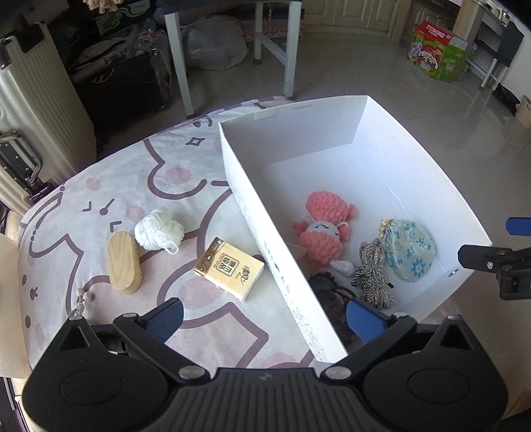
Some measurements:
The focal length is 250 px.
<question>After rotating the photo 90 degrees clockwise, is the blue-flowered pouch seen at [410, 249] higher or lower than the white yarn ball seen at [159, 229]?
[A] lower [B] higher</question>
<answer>A</answer>
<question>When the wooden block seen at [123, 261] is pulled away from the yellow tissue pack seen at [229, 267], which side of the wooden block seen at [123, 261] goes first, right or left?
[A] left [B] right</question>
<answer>A</answer>
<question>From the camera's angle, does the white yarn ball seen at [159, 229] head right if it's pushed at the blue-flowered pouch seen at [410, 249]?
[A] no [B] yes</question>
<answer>B</answer>
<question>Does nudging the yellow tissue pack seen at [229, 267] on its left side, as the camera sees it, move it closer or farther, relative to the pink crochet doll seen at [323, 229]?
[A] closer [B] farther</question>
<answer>A</answer>
